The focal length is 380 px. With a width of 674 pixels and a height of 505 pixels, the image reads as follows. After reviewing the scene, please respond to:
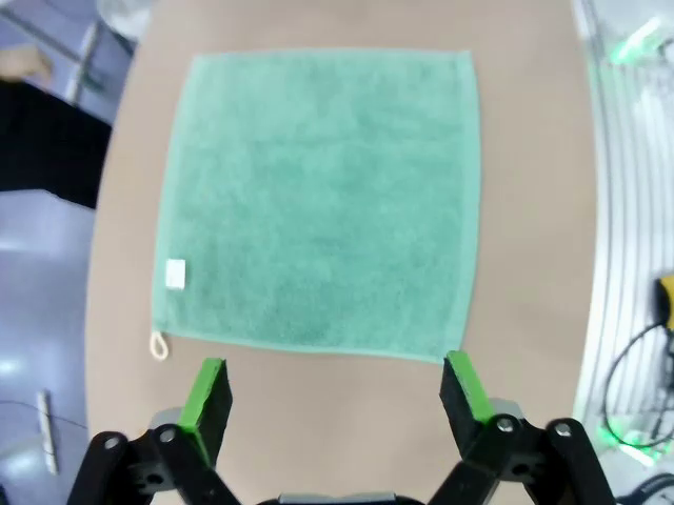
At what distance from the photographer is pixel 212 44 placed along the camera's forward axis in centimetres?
41.9

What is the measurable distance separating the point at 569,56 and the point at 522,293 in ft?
0.972

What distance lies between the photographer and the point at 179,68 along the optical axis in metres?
0.424

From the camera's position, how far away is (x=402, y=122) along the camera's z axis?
380 millimetres

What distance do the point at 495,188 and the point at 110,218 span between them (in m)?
0.454

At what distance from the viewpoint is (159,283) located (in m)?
0.409

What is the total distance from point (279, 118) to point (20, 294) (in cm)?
197.0

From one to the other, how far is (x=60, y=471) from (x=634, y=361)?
2.422 meters

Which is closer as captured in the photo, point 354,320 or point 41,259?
point 354,320

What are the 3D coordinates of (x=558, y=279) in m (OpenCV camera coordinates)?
(0.231, 0.020, 0.350)

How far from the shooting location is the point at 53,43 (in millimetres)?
1176

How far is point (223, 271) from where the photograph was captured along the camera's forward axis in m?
0.398

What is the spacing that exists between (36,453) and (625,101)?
2.779 m

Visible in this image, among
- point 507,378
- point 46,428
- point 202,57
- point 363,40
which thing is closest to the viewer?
point 507,378

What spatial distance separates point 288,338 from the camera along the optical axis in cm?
38.5

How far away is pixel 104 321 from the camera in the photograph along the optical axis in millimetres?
421

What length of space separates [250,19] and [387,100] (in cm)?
21.6

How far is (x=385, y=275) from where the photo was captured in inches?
14.76

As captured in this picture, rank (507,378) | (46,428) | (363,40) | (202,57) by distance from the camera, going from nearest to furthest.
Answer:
(507,378) → (363,40) → (202,57) → (46,428)

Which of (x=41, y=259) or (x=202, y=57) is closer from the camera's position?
(x=202, y=57)

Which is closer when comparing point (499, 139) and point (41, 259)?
point (499, 139)

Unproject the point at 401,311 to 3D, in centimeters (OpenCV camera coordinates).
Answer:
(6.5, 5.2, 37.1)

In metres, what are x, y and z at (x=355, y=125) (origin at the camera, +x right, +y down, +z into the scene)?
(0.021, -0.141, 0.386)
